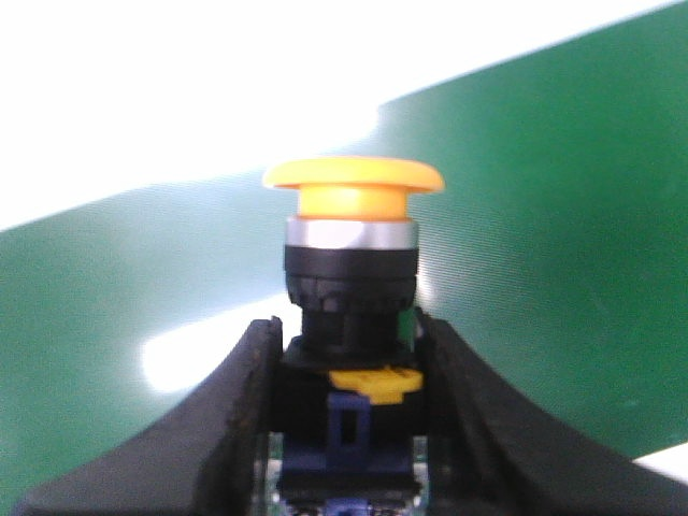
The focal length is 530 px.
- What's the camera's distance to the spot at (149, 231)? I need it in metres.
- About 0.209 metres
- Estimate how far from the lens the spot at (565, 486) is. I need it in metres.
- About 0.061 metres
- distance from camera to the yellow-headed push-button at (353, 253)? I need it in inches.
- About 4.2 inches
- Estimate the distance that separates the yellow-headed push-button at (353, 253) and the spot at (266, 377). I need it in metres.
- About 0.030 metres
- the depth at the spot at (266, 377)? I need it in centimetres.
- About 10.2 centimetres
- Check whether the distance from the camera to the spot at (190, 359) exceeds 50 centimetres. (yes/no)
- No
